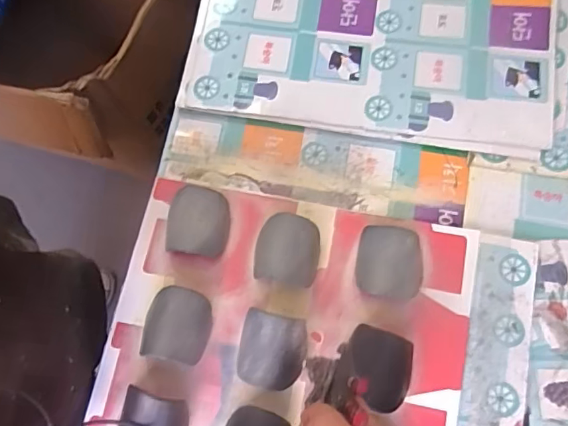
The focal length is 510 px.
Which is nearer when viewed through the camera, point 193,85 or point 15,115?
point 193,85

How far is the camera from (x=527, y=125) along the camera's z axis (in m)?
0.73

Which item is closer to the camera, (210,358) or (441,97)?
(210,358)

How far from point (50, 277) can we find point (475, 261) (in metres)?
0.54

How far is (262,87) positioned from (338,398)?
476 millimetres

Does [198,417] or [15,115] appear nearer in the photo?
[198,417]

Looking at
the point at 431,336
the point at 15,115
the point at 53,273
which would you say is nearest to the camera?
the point at 53,273

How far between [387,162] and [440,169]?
0.249 feet

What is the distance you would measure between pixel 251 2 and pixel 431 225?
45.6cm

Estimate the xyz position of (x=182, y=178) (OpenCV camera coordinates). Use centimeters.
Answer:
(-15.1, -5.2, 75.2)

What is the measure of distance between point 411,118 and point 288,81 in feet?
0.63

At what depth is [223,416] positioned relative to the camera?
64.7cm

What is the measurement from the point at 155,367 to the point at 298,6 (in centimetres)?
58.8

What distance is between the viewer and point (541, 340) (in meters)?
0.65

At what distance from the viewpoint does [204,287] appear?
27.42 inches

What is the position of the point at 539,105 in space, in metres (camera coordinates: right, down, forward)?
(0.374, -0.157, 0.740)

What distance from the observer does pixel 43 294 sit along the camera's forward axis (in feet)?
1.84

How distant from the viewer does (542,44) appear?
77.4cm

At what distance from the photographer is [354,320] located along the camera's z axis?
0.67m

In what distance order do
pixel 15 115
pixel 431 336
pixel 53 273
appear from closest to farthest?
pixel 53 273 → pixel 431 336 → pixel 15 115

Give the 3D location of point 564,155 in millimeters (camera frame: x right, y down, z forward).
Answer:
(402, -82, 725)

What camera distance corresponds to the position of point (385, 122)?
0.74m

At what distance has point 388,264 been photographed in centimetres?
63.6
